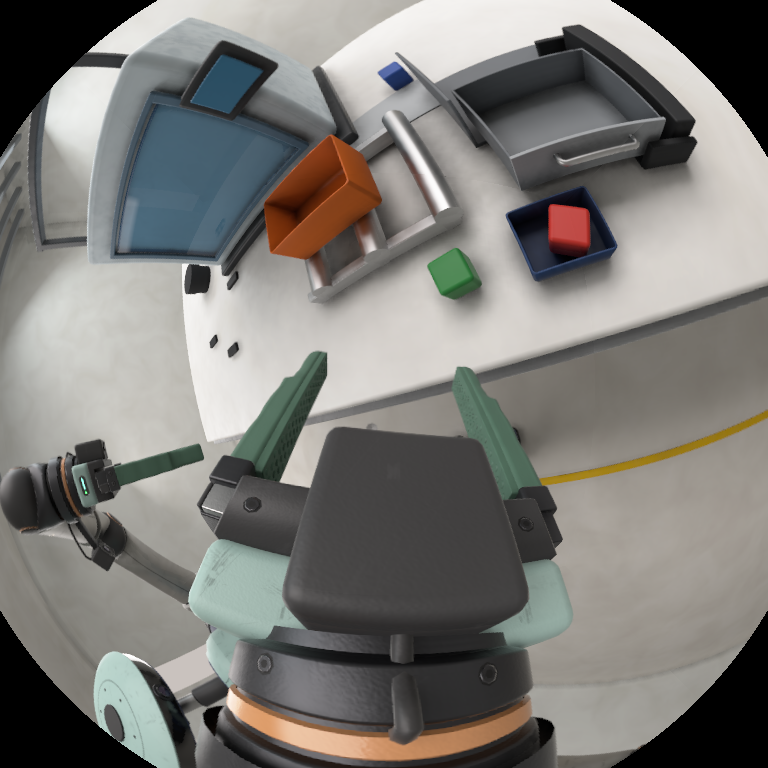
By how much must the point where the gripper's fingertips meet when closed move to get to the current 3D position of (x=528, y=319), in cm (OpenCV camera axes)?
(18.8, -7.7, 14.7)

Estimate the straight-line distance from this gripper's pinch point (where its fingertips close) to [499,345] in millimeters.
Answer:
239

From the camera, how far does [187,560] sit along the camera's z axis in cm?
192.5

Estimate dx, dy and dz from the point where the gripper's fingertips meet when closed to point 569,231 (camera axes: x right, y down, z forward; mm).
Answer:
(205, -164, 49)

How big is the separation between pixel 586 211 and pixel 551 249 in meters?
0.072

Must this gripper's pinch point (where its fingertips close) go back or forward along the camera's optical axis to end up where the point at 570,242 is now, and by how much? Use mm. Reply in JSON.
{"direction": "forward", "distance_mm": 53}

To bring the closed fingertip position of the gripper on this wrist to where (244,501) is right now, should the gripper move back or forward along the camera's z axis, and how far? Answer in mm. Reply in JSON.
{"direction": "back", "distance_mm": 114}

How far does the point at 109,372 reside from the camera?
1.769 m

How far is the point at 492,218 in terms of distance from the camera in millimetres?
313

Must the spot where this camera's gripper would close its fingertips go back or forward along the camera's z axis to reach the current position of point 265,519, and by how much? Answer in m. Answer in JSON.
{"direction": "back", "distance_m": 0.117}

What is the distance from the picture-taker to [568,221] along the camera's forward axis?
0.215 metres

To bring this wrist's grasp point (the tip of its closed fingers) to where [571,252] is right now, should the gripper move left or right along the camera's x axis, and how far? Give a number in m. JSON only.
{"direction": "right", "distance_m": 0.225}

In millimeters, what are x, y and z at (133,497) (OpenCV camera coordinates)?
(-2553, 1157, 1707)

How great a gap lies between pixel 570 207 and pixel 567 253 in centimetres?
6.2

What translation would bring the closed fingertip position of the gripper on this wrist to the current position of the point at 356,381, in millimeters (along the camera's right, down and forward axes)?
(-56, 4, 335)

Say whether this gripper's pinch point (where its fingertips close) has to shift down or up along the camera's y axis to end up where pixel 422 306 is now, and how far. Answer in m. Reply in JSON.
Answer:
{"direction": "up", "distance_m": 0.112}

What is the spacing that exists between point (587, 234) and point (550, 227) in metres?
0.045

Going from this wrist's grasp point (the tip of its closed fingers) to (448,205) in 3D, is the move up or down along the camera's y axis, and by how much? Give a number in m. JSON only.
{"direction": "up", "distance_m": 0.226}

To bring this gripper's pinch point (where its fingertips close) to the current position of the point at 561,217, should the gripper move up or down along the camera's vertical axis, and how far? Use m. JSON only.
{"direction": "up", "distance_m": 0.182}

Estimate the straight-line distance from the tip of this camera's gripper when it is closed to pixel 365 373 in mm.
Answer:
322
